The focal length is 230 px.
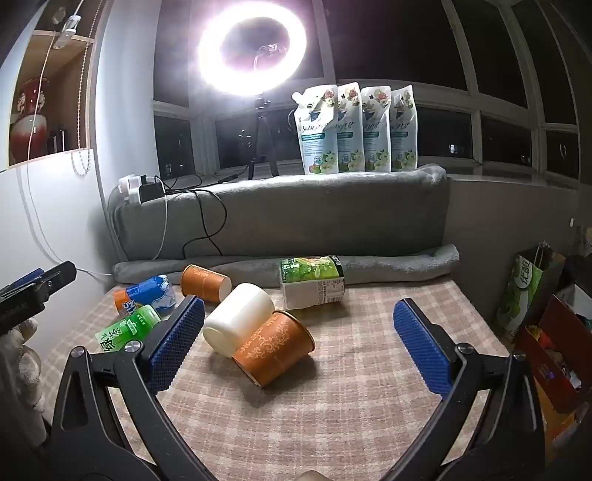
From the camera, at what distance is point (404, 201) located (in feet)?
1.314

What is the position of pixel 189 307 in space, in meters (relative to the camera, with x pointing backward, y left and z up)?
(-0.092, 0.049, -0.033)

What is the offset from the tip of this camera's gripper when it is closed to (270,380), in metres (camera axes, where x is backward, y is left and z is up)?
(-0.089, 0.032, -0.129)

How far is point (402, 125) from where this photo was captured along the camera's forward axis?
18.30 inches

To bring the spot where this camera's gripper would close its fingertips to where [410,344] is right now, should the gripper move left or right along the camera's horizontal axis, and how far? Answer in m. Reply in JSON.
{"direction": "right", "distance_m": 0.049}

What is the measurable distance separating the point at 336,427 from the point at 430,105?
4.487 ft

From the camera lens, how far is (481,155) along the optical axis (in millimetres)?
948

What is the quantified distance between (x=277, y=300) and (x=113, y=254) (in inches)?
21.01

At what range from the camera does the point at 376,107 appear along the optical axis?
46.3 centimetres

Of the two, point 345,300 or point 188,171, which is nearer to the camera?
point 345,300

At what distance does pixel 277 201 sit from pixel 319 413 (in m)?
0.354

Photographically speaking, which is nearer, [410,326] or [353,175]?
[410,326]

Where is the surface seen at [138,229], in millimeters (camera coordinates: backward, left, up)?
(-484, 407, 12)

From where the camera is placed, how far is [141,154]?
24.91 inches

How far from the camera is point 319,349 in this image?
0.279 metres

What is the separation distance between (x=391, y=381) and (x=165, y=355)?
0.248 metres

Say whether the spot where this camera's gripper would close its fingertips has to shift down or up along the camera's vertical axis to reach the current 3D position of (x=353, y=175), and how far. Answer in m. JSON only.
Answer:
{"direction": "up", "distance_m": 0.146}

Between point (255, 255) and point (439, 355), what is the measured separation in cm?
43.1

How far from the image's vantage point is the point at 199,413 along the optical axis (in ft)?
0.595

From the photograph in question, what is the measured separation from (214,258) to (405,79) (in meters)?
1.250

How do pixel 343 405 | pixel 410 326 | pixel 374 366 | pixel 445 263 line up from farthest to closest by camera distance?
pixel 445 263, pixel 374 366, pixel 343 405, pixel 410 326

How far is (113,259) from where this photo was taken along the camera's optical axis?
0.517 m

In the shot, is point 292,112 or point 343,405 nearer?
point 343,405

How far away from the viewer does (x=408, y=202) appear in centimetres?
40.0

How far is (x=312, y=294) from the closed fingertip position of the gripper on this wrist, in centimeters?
21.3

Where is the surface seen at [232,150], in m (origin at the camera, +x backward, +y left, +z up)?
(-1.175, 0.364, 0.469)

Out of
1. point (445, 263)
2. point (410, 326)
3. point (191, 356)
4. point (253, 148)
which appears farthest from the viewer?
point (253, 148)
